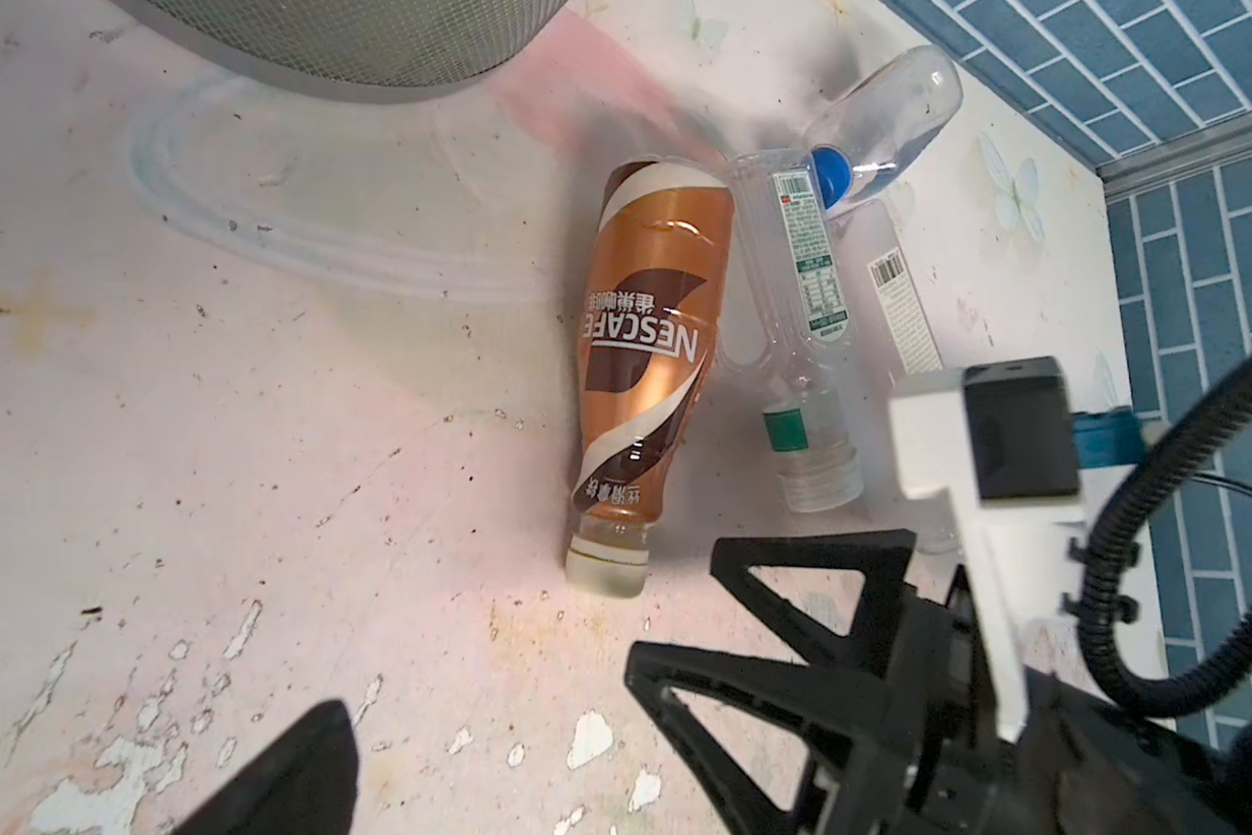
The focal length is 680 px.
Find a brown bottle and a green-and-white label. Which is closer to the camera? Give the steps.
Brown bottle: at (655, 284), depth ≈ 26.9 cm
Green-and-white label: at (825, 310), depth ≈ 32.6 cm
Compare the depths: 26.9 < 32.6
Answer: brown bottle
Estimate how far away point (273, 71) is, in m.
0.242
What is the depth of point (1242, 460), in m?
0.688
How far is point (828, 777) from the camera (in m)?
0.179
